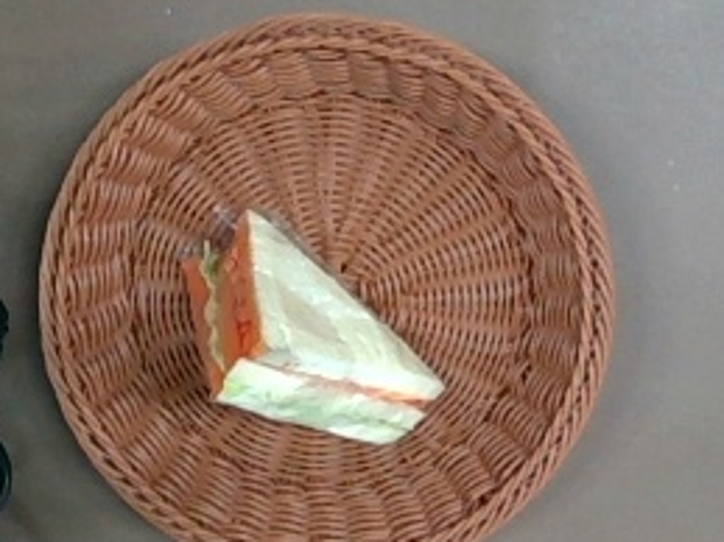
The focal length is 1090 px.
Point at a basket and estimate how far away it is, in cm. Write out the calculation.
Position in the image: (504, 174)
Endpoints: (40, 298), (613, 298)
Span in pixels = 613 - 40 = 573 px
Actual span ≈ 29.1 cm
Depth = focal length × actual span / span in pixels = 1090 × 29.1 / 573 = 55.4 cm
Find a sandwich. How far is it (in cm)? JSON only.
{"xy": [314, 342], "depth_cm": 50.2}
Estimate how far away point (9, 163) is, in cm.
59.0
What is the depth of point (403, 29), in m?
0.53
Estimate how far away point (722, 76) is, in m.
0.59
